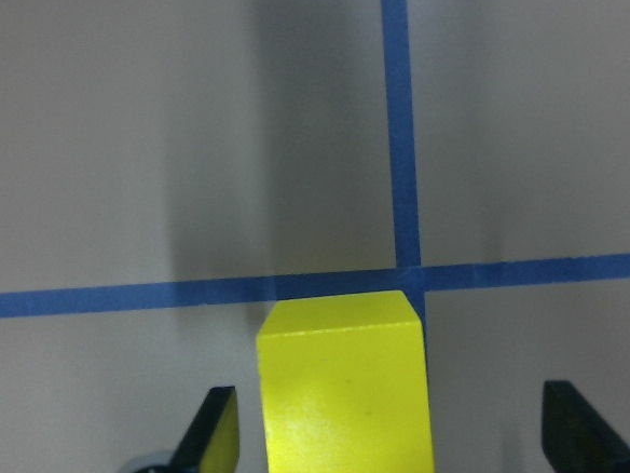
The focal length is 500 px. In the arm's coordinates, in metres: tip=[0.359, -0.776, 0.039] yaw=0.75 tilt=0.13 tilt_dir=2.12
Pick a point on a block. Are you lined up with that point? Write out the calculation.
Block: at (343, 369)
Going straight down, the gripper lands at: (386, 395)
Error right in the image ≈ -0.015 m
Error up in the image ≈ 0.012 m
Image right, in the arm's axes = (cos(yaw), sin(yaw)) = (cos(0.75), sin(0.75)) = (0.732, 0.682)
Image up, in the arm's axes = (-sin(yaw), cos(yaw)) = (-0.682, 0.732)
Move = error right * image right + error up * image up = -0.015 * (0.732, 0.682) + 0.012 * (-0.682, 0.732) = (-0.019, -0.001) m
Goal = tip + move = (0.359, -0.776) + (-0.019, -0.001) = (0.340, -0.777) m
Distance to move = sqrt((-0.019)^2 + (-0.001)^2) = 0.019 m
Lined up (within 0.02 m)? 0.019 < 0.02, so yes
